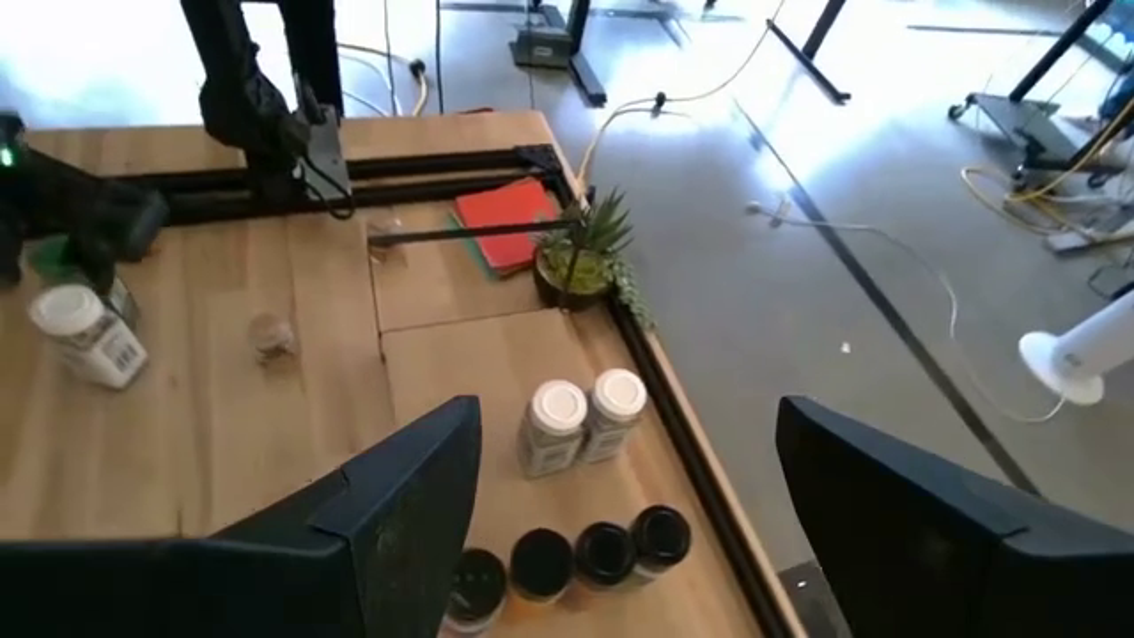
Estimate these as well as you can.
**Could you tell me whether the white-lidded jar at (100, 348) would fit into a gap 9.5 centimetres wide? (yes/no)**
yes

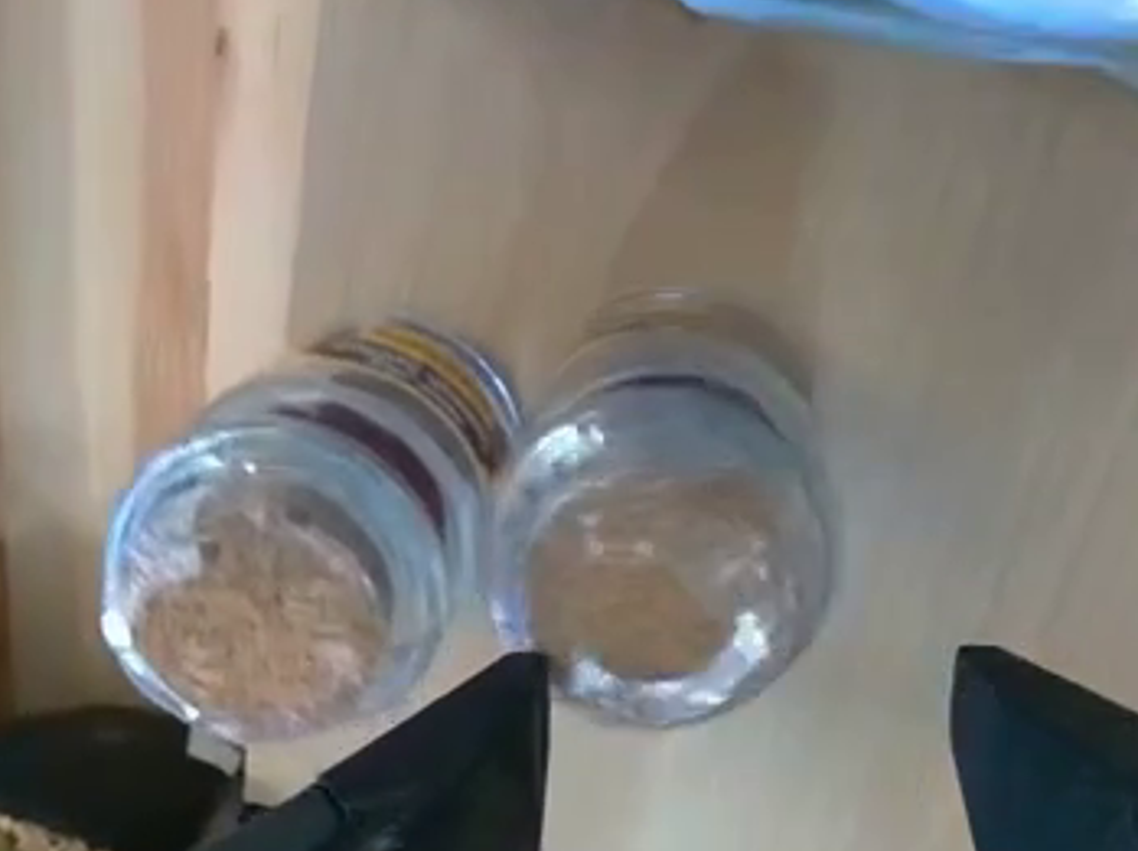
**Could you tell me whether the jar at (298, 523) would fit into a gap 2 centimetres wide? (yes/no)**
no

